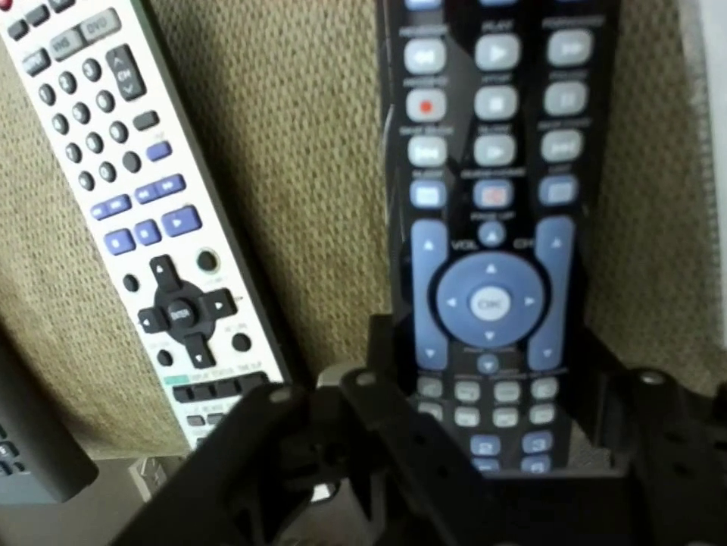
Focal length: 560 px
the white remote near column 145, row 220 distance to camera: 170mm
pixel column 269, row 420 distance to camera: 109mm
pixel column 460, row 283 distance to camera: 132mm
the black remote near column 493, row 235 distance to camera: 126mm
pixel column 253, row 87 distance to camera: 172mm
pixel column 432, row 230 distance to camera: 128mm
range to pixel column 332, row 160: 168mm
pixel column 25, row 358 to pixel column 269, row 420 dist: 186mm
